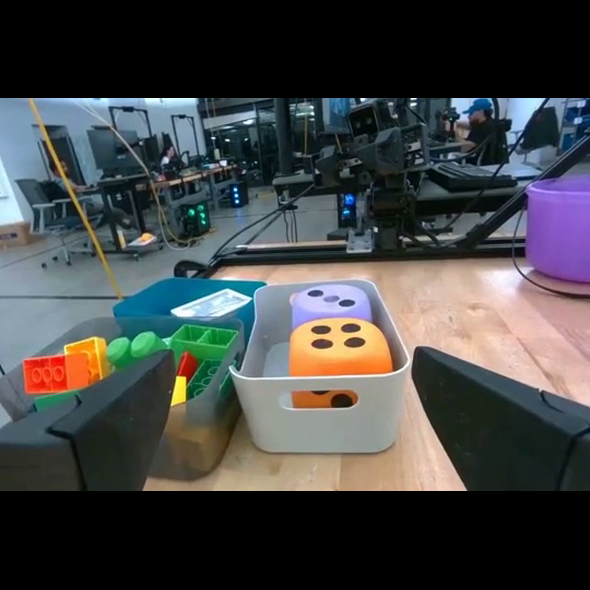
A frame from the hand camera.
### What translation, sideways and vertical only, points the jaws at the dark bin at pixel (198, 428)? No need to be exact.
left 56 millimeters and down 126 millimeters

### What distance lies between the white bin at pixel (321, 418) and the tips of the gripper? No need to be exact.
180 millimeters

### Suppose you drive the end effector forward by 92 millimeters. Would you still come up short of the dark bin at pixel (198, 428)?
yes

